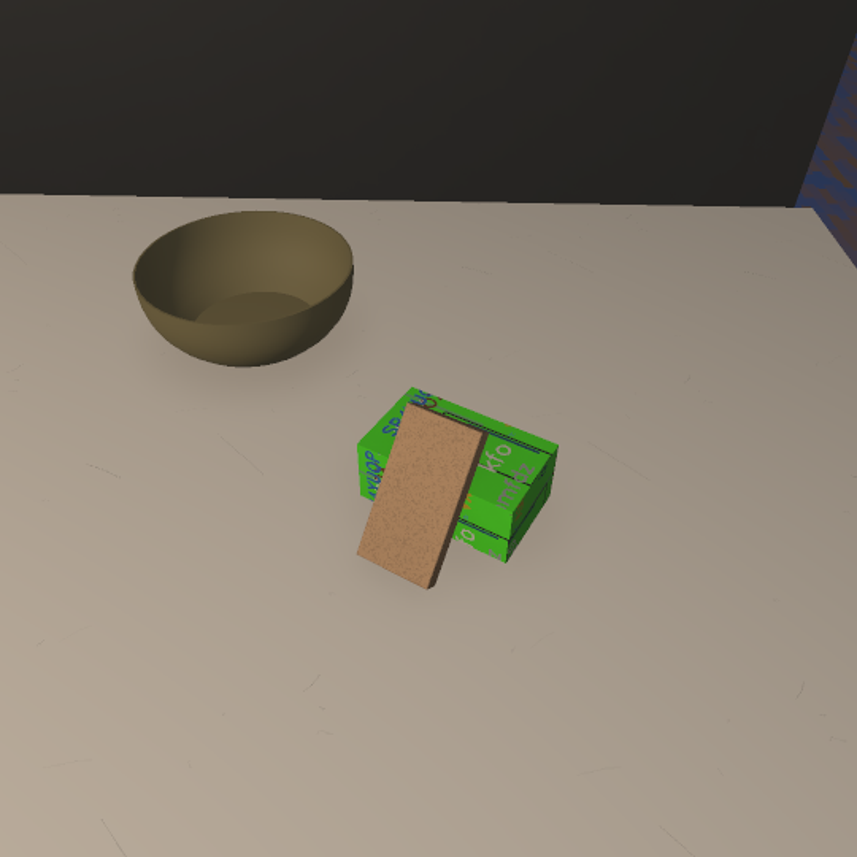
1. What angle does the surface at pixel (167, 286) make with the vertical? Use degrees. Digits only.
27
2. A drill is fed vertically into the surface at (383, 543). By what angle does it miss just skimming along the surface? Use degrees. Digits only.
37
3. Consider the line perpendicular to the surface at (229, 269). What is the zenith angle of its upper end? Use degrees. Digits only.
52
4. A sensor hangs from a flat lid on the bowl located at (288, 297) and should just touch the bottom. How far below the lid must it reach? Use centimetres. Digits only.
6.2
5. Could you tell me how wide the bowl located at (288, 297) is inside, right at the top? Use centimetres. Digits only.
16.8
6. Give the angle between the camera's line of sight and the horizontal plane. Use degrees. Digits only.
43
